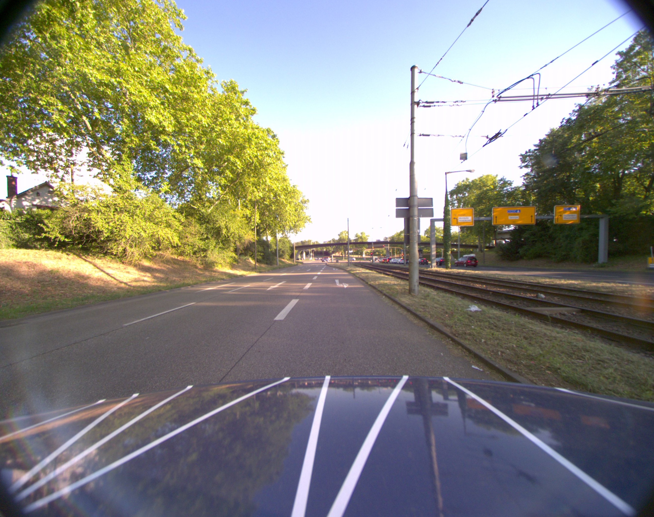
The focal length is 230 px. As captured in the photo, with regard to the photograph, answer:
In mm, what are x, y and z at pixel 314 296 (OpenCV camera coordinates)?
(-620, 1584, 10245)

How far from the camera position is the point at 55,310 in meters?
8.02

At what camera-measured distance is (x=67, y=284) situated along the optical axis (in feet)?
36.2

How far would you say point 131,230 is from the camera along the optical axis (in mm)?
13815

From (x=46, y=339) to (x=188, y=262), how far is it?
1920 cm

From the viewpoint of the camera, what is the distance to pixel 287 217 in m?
45.0

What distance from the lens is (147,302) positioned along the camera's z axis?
10.2m

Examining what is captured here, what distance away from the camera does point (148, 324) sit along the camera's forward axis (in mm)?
6427

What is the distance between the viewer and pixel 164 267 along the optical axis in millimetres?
18652

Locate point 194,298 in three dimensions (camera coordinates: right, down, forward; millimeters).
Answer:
(-6291, 1758, 10792)

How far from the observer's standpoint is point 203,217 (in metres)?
26.4

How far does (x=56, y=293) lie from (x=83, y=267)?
3.93 metres

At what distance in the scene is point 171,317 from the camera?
7160 mm

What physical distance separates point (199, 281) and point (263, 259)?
26.0 m

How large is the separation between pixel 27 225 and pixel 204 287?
487 inches

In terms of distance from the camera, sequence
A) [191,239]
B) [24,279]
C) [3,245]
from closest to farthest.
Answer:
[24,279]
[3,245]
[191,239]

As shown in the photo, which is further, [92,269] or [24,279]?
[92,269]

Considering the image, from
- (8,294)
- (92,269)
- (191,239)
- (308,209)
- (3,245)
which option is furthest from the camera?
(308,209)

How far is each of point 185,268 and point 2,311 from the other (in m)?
13.9

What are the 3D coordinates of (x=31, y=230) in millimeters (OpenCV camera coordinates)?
(-20137, -2087, 15591)

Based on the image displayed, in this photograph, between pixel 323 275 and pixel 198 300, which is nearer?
pixel 198 300

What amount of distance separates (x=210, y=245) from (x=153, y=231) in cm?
828
